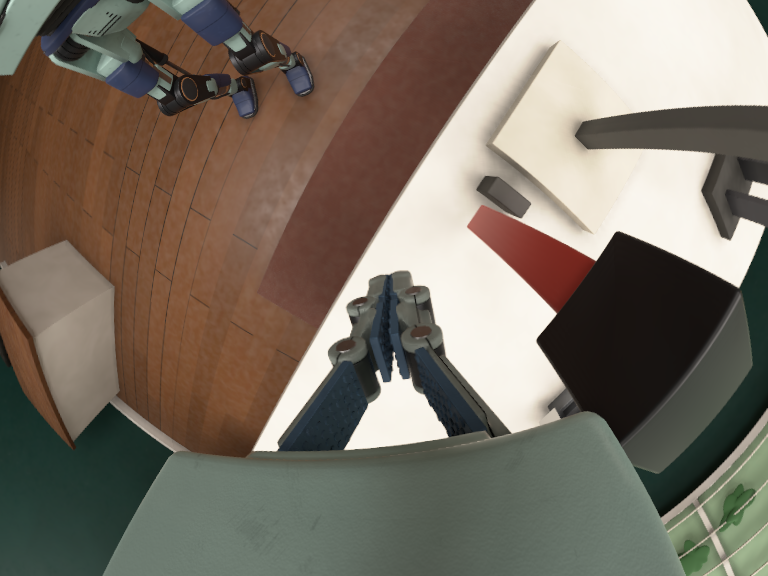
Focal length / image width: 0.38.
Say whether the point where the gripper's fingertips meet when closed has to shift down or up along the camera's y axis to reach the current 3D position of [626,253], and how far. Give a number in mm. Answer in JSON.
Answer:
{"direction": "up", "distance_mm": 21}

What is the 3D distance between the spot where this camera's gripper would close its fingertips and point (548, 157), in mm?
265

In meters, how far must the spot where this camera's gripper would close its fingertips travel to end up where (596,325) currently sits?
0.112

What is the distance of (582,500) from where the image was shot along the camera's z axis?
0.025 m

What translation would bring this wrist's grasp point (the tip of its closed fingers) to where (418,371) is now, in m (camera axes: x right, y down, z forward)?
(0.008, 0.023, -0.063)

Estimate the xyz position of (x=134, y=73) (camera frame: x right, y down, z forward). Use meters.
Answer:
(-0.555, -0.477, 0.355)

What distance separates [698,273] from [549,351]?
6.0 cm

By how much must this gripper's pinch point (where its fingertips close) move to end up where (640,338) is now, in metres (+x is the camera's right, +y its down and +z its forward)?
(0.066, 0.005, -0.111)

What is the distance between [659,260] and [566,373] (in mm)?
48

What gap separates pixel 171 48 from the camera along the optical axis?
0.824 meters

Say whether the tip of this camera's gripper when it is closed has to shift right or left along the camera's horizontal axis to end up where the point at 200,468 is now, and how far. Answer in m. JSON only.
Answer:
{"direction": "left", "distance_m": 0.043}

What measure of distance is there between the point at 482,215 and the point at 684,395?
0.801ft

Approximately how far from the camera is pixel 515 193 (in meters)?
0.279

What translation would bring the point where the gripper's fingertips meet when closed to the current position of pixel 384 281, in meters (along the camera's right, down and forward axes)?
(-0.005, -0.013, 0.001)

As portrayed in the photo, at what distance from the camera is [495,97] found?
28.2 cm

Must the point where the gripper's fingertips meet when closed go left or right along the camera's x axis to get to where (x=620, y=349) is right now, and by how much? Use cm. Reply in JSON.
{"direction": "right", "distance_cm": 6.3}

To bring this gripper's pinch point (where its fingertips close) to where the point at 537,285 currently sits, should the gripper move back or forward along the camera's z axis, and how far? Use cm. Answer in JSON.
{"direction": "back", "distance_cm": 3.4}

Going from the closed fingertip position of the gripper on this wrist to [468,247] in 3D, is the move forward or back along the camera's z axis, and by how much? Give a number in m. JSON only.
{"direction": "forward", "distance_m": 0.186}

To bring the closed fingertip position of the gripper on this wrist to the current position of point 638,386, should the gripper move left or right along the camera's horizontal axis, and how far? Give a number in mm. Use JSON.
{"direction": "right", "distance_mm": 61}

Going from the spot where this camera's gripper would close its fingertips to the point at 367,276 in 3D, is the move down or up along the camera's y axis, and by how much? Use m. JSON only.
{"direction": "up", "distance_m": 0.024}
